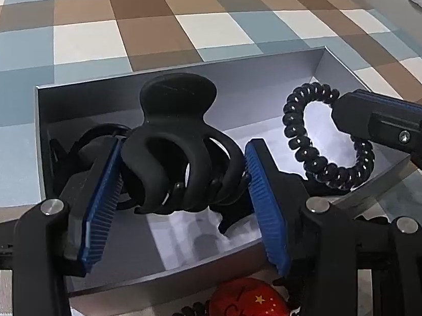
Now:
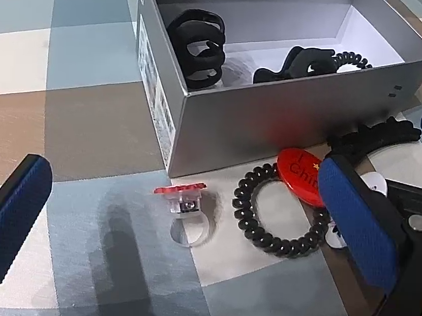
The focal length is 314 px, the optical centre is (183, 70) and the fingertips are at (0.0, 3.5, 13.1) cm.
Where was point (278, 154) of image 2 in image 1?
[212, 291]
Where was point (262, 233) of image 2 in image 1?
out of view
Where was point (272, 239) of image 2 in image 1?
out of view
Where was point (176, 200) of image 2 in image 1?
out of view
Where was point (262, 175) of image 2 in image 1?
out of view
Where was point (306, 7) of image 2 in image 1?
[258, 92]
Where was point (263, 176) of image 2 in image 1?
out of view
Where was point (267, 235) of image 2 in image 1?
out of view
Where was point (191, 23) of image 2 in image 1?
[97, 142]
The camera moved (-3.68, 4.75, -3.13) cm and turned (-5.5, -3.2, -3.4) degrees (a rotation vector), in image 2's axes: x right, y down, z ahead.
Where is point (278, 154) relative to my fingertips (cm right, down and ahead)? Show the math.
In image 1: (212, 291)
Lens distortion: too large to triangulate
Estimated depth ≈ 16.2 cm
Right of the camera ≈ 5.2 cm
Down from the camera ≈ 4.6 cm
Offset = (right, down, depth) − fingertips = (5.2, 4.6, 16.2) − (0.0, 3.5, 13.1) = (5.2, 1.1, 3.1) cm
Would closing now pinch that exact spot? no
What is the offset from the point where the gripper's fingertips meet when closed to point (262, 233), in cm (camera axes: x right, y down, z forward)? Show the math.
In image 1: out of view, so can't triangulate
Estimated depth ≈ 12.8 cm
Right of the camera ≈ 3.6 cm
Down from the camera ≈ 7.6 cm
Offset = (right, down, depth) − fingertips = (3.6, 7.6, 12.8) − (0.0, 3.5, 13.1) = (3.6, 4.1, -0.3) cm
Would closing now pinch that exact spot? no
